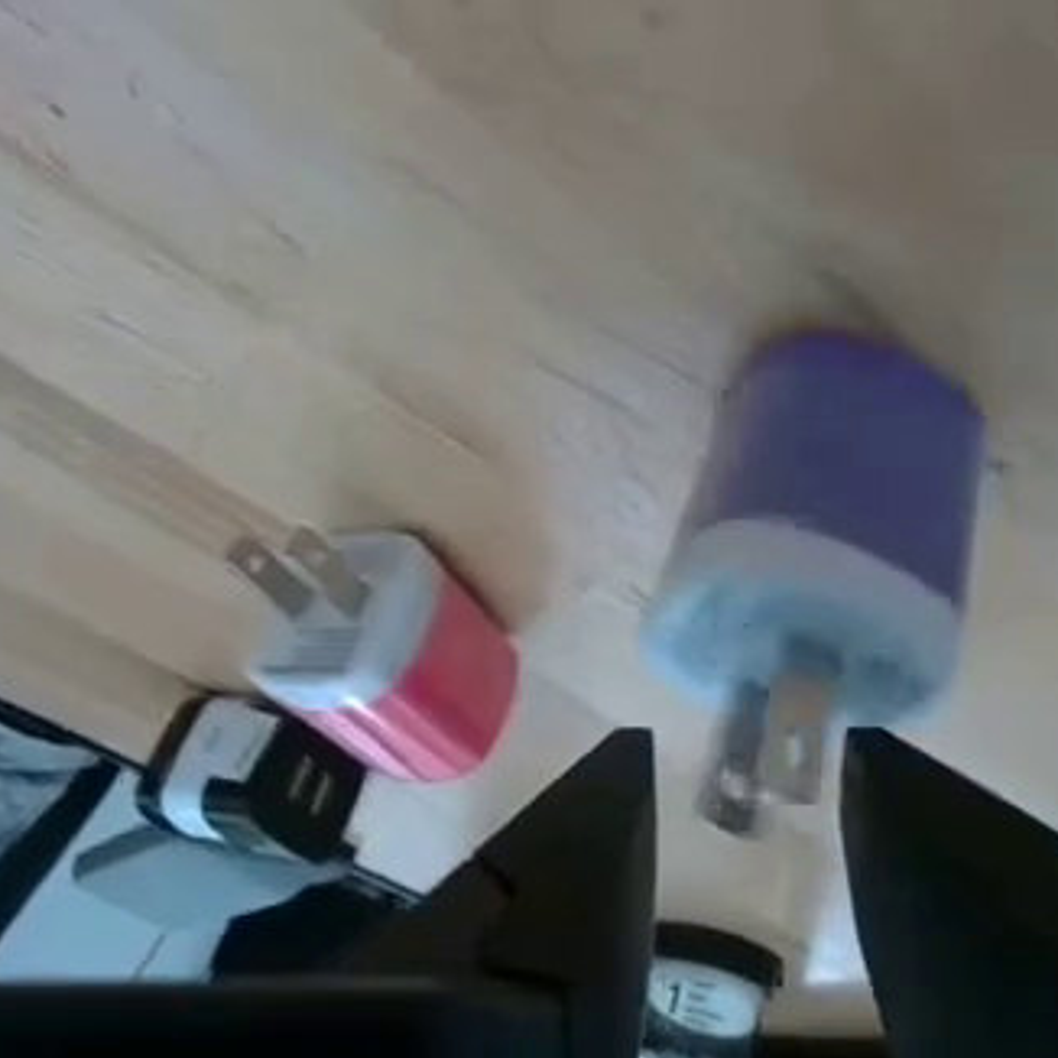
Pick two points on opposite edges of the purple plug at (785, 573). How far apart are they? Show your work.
Real size ≈ 3.2 cm
Endpoints: (677, 538), (957, 631)
Size in pixels = √((957 − 677)² + (631 − 538)²) = 295 px
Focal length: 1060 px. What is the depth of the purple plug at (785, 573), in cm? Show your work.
Distance from the camera = focal length × real size / size in pixels = 1060 × 3.2 / 295 = 11.5 cm
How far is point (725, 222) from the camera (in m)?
0.12
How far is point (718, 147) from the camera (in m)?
0.11
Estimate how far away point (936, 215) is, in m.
0.11
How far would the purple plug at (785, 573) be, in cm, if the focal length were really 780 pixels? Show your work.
Distance from the camera = focal length × real size / size in pixels = 780 × 3.2 / 295 = 8.5 cm
